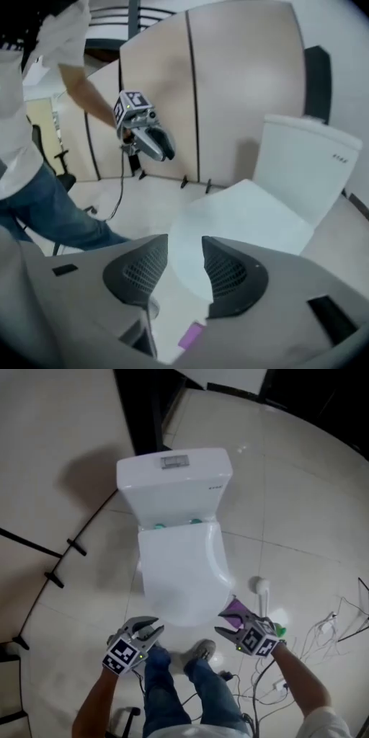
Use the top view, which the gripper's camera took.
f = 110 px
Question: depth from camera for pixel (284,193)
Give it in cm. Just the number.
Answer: 33.0

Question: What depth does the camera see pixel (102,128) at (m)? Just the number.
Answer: 1.274

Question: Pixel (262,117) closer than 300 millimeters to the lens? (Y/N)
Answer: N

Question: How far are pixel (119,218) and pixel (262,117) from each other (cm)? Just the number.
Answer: 148.4

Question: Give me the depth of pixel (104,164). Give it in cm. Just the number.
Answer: 153.2

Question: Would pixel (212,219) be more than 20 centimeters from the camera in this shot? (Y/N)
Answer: Y

